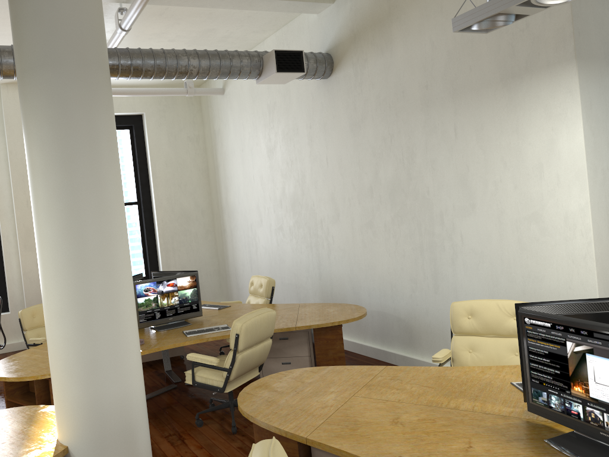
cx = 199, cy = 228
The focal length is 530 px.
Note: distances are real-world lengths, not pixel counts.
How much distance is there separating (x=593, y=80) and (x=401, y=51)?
186cm

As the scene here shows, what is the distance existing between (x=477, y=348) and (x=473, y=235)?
127 cm

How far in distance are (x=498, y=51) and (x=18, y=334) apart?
7.87m

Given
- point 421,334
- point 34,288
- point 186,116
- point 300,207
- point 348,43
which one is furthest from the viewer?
point 186,116

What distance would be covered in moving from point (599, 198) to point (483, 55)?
1525 mm

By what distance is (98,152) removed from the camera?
9.35ft

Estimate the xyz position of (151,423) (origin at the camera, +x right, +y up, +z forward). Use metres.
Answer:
(-0.45, -1.85, 5.01)

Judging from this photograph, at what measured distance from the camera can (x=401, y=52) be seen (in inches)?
215

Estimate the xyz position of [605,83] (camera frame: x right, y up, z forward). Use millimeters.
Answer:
(3110, 1114, 4040)

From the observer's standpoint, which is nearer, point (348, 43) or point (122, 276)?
point (122, 276)

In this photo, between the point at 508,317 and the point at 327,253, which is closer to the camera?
the point at 508,317

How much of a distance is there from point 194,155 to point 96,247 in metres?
7.56

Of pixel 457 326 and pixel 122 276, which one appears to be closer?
pixel 122 276

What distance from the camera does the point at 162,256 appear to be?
991cm

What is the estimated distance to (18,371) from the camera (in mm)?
4568

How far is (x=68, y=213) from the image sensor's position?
278 centimetres

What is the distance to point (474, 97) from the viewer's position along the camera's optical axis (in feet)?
15.5

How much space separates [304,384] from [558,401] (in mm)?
1434

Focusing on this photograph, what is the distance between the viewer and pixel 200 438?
4563mm

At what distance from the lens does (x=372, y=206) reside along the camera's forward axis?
6.11 meters

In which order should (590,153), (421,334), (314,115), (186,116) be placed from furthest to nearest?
(186,116), (314,115), (421,334), (590,153)

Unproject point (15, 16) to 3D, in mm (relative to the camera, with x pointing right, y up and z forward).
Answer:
(-987, 1138, 2838)

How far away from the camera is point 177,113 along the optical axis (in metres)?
10.1
